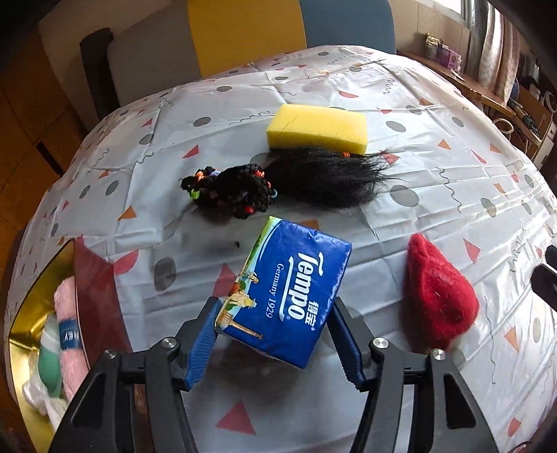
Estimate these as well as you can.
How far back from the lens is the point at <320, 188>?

155 millimetres

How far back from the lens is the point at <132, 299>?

151 millimetres

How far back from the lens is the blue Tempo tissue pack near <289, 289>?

104 millimetres

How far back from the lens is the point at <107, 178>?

254 millimetres

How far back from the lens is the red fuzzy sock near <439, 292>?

105 millimetres

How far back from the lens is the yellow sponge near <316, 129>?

188 millimetres

